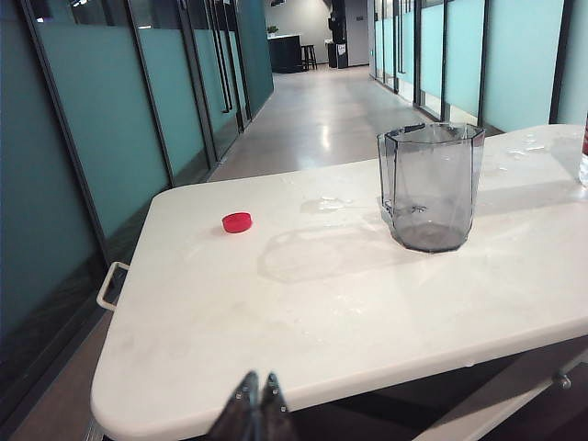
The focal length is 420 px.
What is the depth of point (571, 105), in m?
1.972
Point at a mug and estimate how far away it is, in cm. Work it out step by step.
Pixel: (431, 188)
Endpoints: (431, 124), (431, 252)
Apparent size = 252 - 124 = 128 px
Real size: about 11.6 cm
Depth = focal length * real size / apparent size = 420 * 11.6 / 128 = 38.1 cm
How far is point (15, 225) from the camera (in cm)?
140.5
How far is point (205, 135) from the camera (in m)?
3.692
